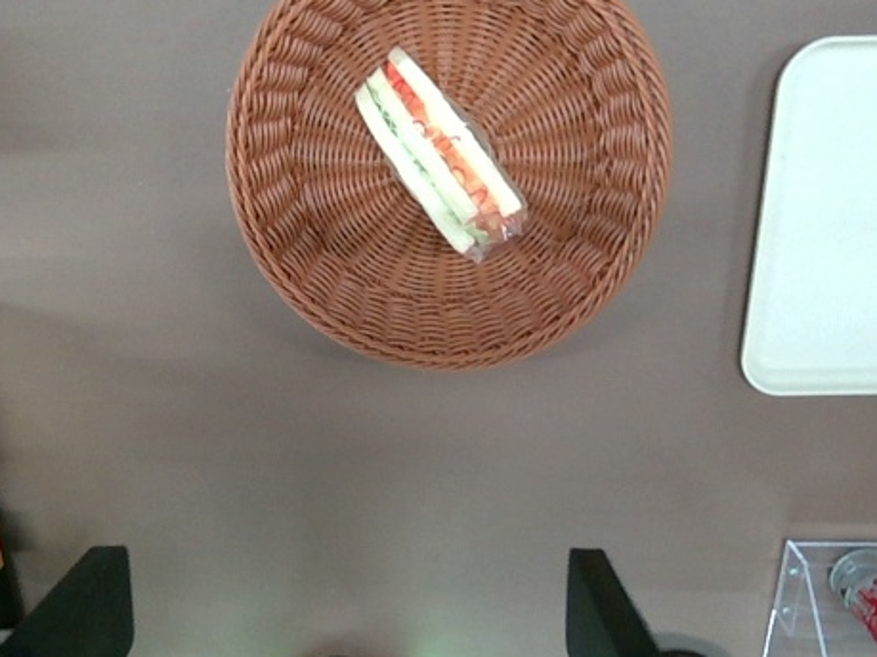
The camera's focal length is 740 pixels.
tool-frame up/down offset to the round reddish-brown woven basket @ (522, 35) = Up: 18.6 cm.
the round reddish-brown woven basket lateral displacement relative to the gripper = Right: 9.0 cm.
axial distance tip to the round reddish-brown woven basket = 37.0 cm.
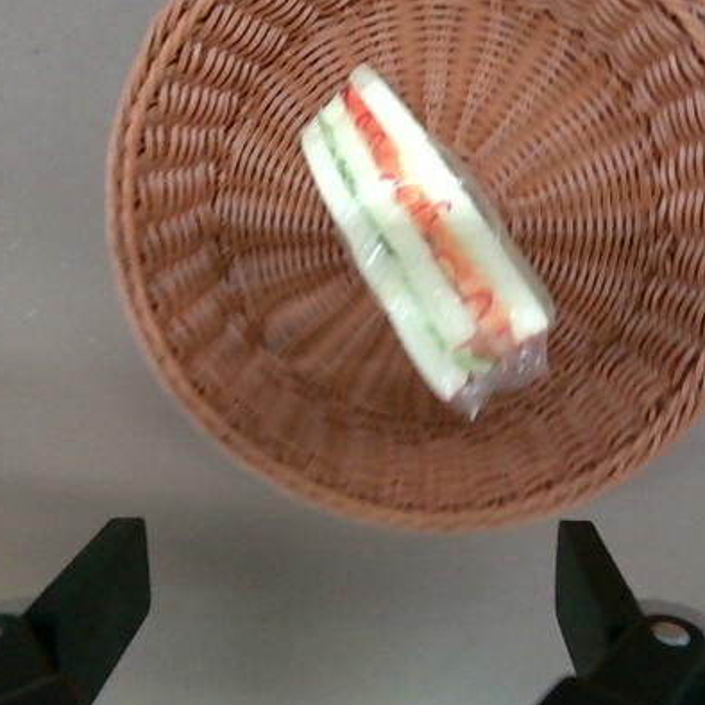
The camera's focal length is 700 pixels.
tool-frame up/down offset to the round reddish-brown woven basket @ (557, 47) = Up: 14.3 cm.
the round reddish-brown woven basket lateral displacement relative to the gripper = Right: 8.0 cm.
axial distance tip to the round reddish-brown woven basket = 17.6 cm.
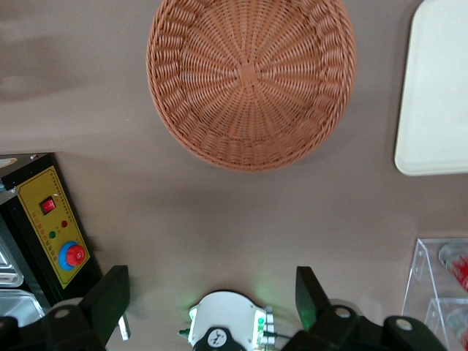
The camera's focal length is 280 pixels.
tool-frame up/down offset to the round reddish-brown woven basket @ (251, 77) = Up: 16.2 cm.
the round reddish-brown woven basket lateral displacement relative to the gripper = Right: 3.7 cm.
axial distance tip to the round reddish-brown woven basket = 30.5 cm.
